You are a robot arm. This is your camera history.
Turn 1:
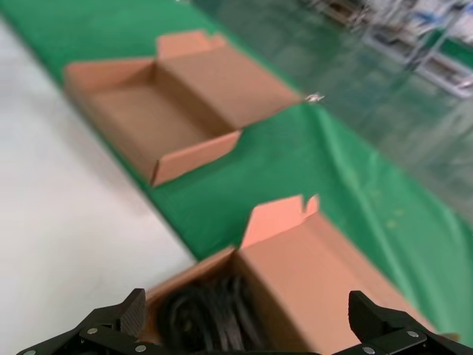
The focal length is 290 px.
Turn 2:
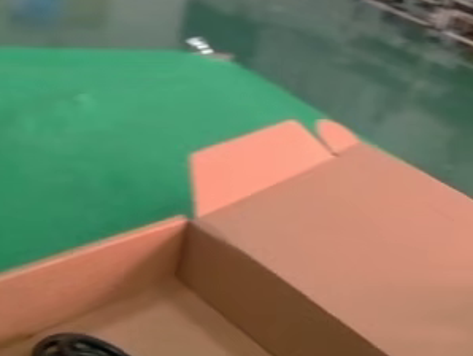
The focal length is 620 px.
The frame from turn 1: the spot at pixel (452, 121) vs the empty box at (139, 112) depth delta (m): 2.82
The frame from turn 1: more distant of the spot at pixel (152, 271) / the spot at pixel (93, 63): spot at pixel (93, 63)
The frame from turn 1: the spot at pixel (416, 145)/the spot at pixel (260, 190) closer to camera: spot at pixel (260, 190)
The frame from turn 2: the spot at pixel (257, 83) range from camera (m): 0.95
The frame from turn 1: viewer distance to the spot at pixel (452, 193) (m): 2.27
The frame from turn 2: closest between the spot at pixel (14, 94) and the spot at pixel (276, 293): spot at pixel (276, 293)
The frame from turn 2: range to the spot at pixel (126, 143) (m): 0.65
